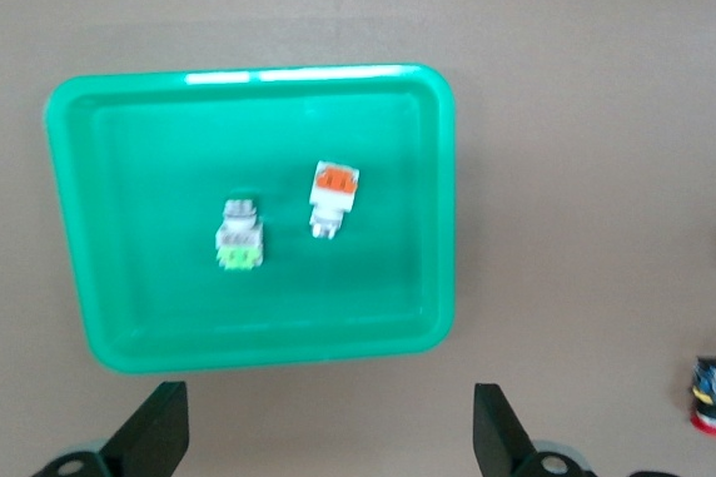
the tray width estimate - 33.3 cm
